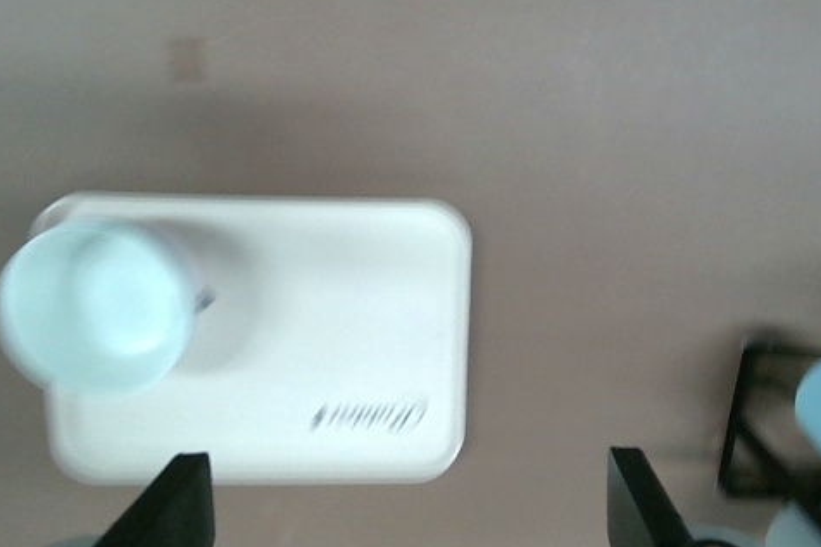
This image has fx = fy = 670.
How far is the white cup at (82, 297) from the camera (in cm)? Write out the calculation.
Real size ≈ 12.1 cm
Opposite edges: (27, 243), (162, 377)
Apparent size = sqrt((162 - 27)^2 + (377 - 243)^2) = 190 px
Depth = focal length * real size / apparent size = 670 * 12.1 / 190 = 42.7 cm
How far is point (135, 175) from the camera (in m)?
0.47
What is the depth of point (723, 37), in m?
0.48
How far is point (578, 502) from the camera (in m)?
0.55
